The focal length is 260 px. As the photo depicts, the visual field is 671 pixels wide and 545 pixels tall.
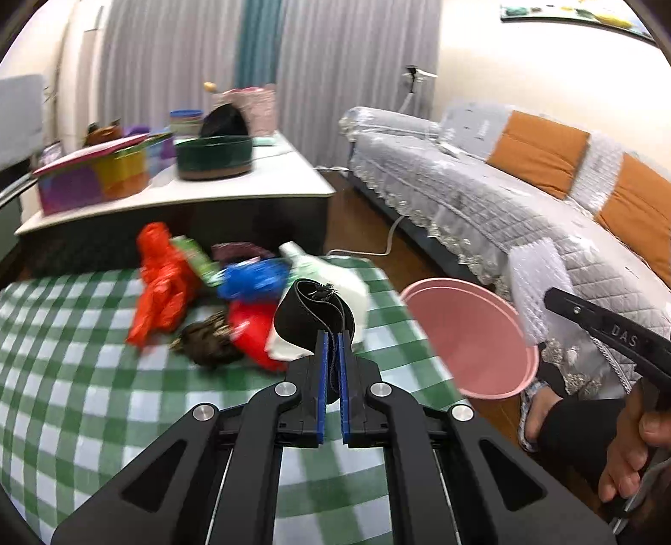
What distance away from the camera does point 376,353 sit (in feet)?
0.844

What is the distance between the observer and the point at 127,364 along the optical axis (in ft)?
0.632

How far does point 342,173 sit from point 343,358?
2.267 m

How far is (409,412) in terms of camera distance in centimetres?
6.6

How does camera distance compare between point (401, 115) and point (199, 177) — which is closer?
point (199, 177)

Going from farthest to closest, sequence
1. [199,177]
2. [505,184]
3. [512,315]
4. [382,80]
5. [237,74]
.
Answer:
[382,80] → [237,74] → [505,184] → [512,315] → [199,177]

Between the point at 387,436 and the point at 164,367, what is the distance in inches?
9.17

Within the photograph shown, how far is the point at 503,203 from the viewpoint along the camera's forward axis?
0.600 m

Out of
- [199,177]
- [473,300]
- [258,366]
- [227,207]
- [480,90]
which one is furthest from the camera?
[480,90]

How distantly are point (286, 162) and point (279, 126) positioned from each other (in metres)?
1.785

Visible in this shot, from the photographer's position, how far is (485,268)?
26.70 inches

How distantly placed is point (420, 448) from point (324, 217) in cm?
33.9

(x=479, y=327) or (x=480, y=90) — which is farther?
(x=480, y=90)

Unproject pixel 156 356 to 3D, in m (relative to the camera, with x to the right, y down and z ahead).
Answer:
(-0.180, 0.085, 0.211)

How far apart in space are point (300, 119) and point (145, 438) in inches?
90.11

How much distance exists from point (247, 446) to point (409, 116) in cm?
199.7

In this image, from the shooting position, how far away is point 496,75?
1150 millimetres

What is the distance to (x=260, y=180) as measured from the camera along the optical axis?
1.222 feet

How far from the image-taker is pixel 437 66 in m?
1.714

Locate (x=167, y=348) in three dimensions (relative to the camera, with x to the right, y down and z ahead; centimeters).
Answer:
(-17.1, 7.8, 22.2)

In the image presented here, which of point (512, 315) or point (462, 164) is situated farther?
point (462, 164)

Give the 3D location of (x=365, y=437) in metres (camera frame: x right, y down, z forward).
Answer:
(0.008, 0.047, 0.063)

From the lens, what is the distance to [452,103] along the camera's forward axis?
60.00 inches
